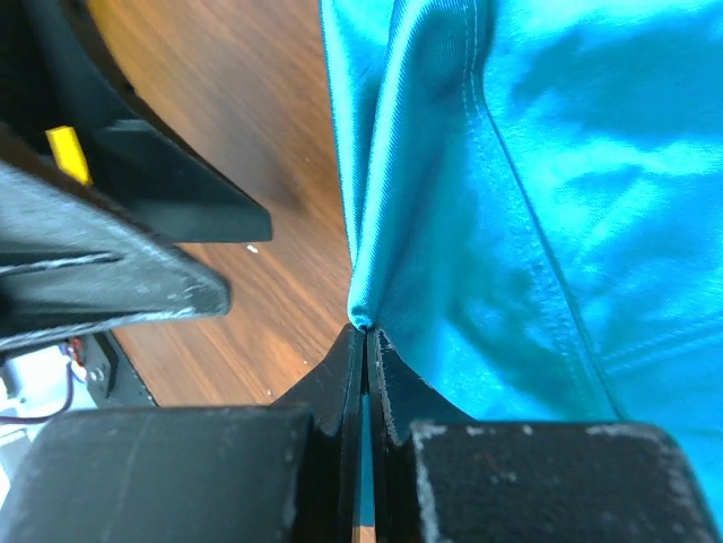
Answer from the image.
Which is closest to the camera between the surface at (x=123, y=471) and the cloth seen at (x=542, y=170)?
The surface at (x=123, y=471)
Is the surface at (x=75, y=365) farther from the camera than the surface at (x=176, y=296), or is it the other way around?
The surface at (x=75, y=365)
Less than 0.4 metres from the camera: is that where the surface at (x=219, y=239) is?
Yes
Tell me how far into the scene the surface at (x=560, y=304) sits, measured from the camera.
0.148 metres
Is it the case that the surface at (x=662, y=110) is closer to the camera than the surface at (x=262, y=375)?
Yes
